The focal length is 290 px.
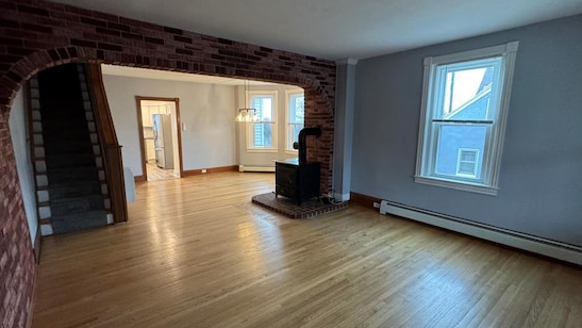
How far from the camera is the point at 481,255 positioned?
122 inches

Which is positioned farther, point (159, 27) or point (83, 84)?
point (83, 84)

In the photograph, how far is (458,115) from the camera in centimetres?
367

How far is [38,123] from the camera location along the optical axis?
435 centimetres

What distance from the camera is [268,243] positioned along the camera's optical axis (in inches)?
131

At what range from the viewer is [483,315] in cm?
212

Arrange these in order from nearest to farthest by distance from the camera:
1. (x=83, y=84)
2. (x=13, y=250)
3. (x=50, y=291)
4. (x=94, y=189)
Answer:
(x=13, y=250) < (x=50, y=291) < (x=94, y=189) < (x=83, y=84)

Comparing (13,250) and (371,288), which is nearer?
(13,250)

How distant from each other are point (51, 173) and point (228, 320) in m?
3.65

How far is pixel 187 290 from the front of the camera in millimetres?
2369

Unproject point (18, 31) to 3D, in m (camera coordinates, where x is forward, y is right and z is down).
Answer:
(2.25, -2.17, -1.05)

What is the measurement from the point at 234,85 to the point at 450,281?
6.80m

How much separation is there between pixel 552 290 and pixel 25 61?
188 inches

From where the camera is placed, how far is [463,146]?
12.0ft

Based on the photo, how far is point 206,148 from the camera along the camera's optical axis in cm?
768

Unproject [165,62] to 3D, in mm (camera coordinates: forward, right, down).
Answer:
(3005, -1327, -1068)

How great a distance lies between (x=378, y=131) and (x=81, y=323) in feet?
13.5

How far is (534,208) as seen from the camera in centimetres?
307

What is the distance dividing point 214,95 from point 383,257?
6163 millimetres

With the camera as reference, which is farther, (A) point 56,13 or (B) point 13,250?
(A) point 56,13

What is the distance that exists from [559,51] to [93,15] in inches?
172

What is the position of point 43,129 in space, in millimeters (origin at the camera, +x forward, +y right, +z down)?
(4377, -3869, -536)

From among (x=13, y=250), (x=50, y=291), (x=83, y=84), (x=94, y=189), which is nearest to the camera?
(x=13, y=250)
